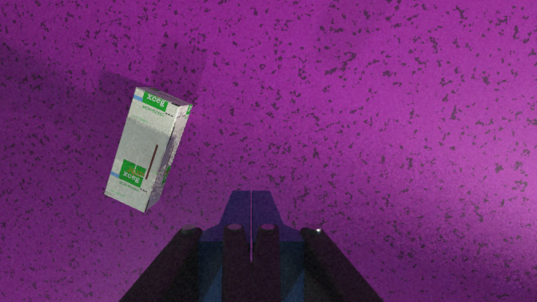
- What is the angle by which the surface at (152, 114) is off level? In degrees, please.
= 0
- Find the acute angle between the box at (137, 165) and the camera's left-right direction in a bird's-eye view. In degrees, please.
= 67
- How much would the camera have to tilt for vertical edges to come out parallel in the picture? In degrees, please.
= 77
